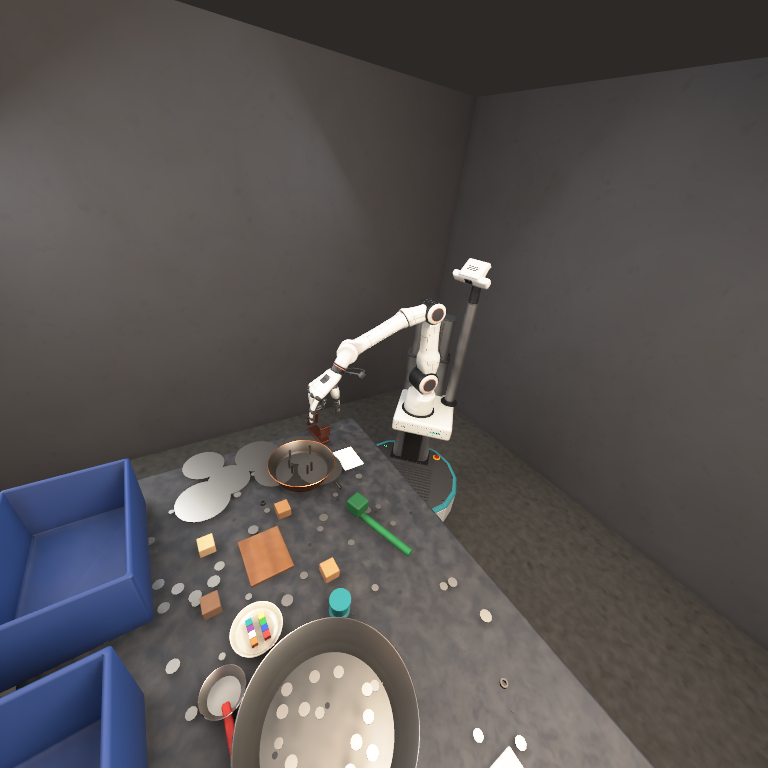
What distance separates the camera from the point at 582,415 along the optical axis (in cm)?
222.2

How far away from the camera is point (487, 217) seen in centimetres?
251.3

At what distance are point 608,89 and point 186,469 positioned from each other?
8.877 ft

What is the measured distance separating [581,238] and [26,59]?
2.673 meters

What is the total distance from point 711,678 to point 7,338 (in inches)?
146.00

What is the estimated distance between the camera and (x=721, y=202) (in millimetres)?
1500

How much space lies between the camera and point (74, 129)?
146.8cm

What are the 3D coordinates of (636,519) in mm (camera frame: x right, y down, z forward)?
(1541, 827, 2075)

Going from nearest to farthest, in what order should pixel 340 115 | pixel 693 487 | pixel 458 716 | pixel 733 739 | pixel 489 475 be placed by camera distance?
pixel 458 716 < pixel 733 739 < pixel 693 487 < pixel 340 115 < pixel 489 475

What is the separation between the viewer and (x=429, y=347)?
5.106 ft

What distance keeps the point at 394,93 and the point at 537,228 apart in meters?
1.218

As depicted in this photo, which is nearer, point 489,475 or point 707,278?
point 707,278

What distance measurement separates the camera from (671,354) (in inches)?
69.34

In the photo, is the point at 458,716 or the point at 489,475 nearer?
the point at 458,716

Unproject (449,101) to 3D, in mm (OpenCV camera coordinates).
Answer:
(442, -1906, 2294)

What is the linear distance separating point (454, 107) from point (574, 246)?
129.0 cm

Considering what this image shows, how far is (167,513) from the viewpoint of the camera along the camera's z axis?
1.168 metres

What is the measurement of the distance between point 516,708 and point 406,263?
2607 millimetres

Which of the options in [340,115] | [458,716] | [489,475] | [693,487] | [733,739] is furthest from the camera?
[489,475]

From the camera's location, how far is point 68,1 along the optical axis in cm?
130.6

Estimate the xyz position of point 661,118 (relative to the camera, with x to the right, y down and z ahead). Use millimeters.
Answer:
(1311, -1255, 1607)

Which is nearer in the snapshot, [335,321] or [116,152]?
[116,152]

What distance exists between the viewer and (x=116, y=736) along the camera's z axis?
57.1 cm
